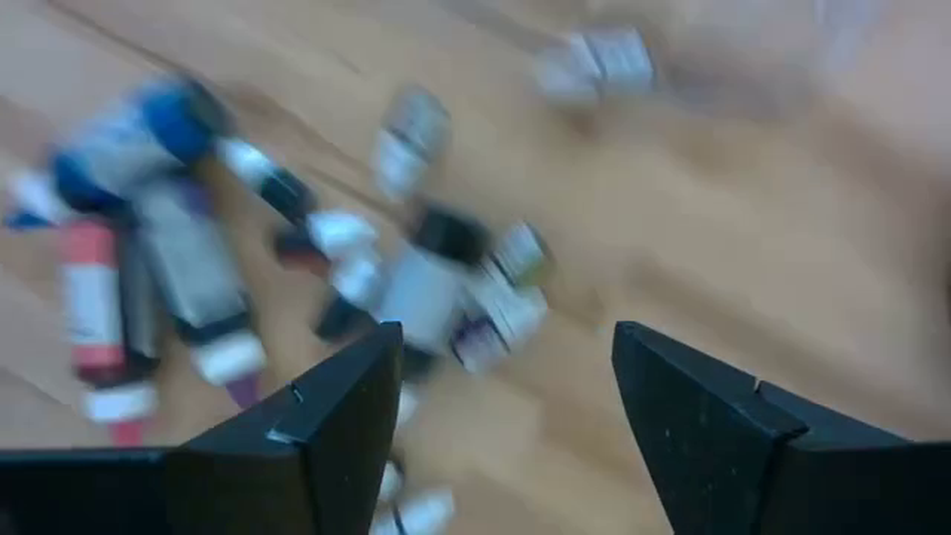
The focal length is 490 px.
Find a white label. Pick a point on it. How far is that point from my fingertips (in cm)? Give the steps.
Where the fingertips would meet: pixel (521, 350), depth ≈ 10.9 cm
White label: pixel (91, 280), depth ≈ 21.8 cm
Forward = object depth − fingertip depth = 21.8 − 10.9 = 10.9 cm
Right of the fingertips ≈ -18.4 cm
Down from the fingertips ≈ -1.3 cm
Straight-line distance = √(forward² + right² + down²) = √(10.9² + (-18.4)² + (-1.3)²) = 21.4 cm
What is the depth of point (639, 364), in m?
0.092
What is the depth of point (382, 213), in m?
0.238
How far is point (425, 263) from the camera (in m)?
0.203
